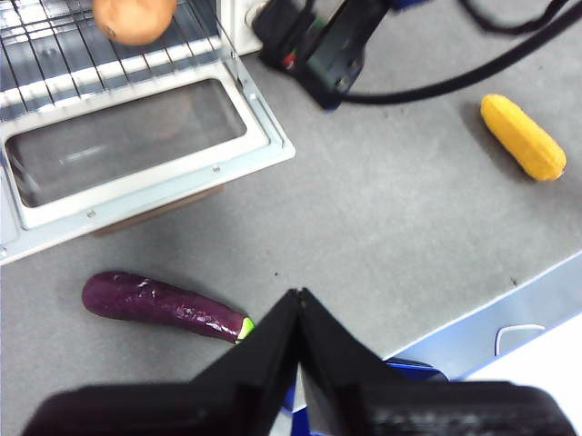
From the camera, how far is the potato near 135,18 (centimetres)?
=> 38.9 cm
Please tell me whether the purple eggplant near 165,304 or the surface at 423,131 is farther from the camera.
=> the surface at 423,131
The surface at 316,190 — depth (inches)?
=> 18.8 in
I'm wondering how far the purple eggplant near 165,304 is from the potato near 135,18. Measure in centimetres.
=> 26.8 cm
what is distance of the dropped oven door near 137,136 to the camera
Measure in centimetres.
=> 47.0 cm
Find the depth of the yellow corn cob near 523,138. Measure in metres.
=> 0.508 m
